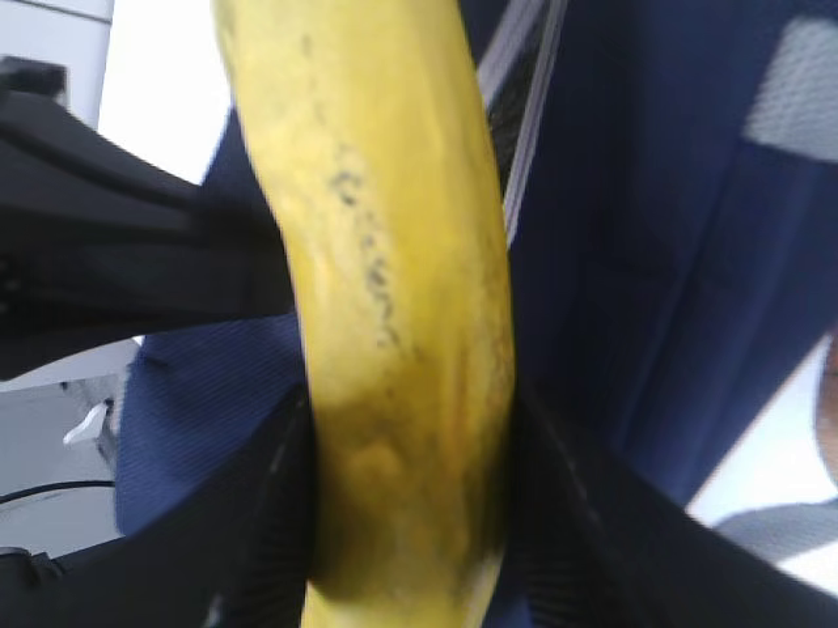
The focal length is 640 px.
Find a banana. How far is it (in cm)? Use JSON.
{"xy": [359, 101], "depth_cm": 8.5}
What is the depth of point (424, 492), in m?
0.097
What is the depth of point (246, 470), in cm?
8.6
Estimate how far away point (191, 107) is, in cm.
54.0
